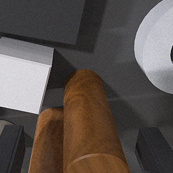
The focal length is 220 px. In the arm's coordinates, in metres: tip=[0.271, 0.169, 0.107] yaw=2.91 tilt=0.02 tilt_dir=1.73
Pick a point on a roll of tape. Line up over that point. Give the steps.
Roll of tape: at (162, 39)
Spot straight below the gripper: (76, 92)
Error right in the picture ~ 0.051 m
Error up in the picture ~ 0.050 m
Picture right, in the arm's axes = (cos(yaw), sin(yaw)) = (cos(2.91), sin(2.91)) = (-0.973, 0.230)
Picture up, in the arm's axes = (-sin(yaw), cos(yaw)) = (-0.230, -0.973)
Move = error right * picture right + error up * picture up = 0.051 * (-0.973, 0.230) + 0.050 * (-0.230, -0.973) = (-0.061, -0.037) m
Goal = tip + move = (0.271, 0.169) + (-0.061, -0.037) = (0.210, 0.132) m
Length of the move = sqrt((-0.061)**2 + (-0.037)**2) = 0.071 m
Lined up before the move (within 0.02 m)? 0.071 >= 0.02, so no
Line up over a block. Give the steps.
Block: at (18, 74)
Spot straight below the gripper: (76, 92)
Error right in the picture ~ -0.038 m
Error up in the picture ~ 0.031 m
Picture right, in the arm's axes = (cos(yaw), sin(yaw)) = (cos(2.91), sin(2.91)) = (-0.973, 0.230)
Picture up, in the arm's axes = (-sin(yaw), cos(yaw)) = (-0.230, -0.973)
Move = error right * picture right + error up * picture up = -0.038 * (-0.973, 0.230) + 0.031 * (-0.230, -0.973) = (0.030, -0.039) m
Goal = tip + move = (0.271, 0.169) + (0.030, -0.039) = (0.301, 0.130) m
Length of the move = sqrt(0.030**2 + (-0.039)**2) = 0.049 m
Lined up before the move (within 0.02 m)? 0.049 >= 0.02, so no
